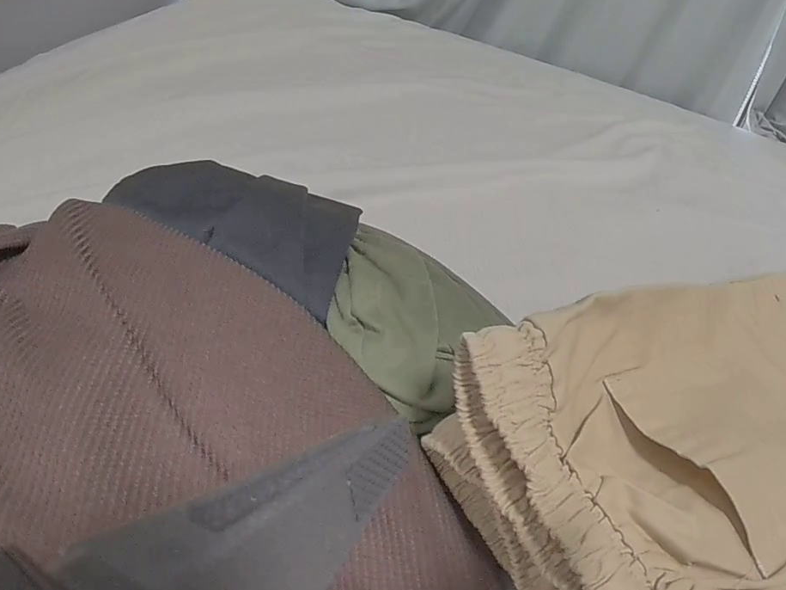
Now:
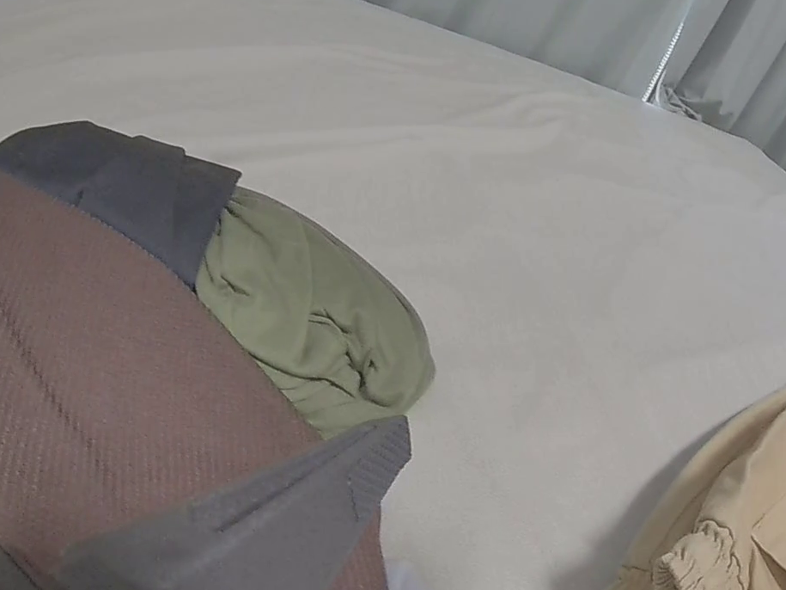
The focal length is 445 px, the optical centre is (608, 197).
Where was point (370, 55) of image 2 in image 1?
[471, 89]
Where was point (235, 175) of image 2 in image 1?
[357, 212]
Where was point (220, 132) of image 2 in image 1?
[333, 169]
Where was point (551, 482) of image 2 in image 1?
hidden
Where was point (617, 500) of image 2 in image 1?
hidden
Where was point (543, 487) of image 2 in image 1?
hidden
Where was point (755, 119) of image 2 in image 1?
out of view
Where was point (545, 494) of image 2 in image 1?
hidden
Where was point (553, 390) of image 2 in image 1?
hidden
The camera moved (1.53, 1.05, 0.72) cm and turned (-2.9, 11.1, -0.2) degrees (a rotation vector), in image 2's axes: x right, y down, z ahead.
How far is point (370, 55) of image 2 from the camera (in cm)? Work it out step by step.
Match in image 1: (471, 89)
Lens distortion: too large to triangulate
Depth ≈ 59.1 cm
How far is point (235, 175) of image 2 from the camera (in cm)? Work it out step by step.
Match in image 1: (357, 212)
Lens distortion: too large to triangulate
Depth ≈ 22.0 cm
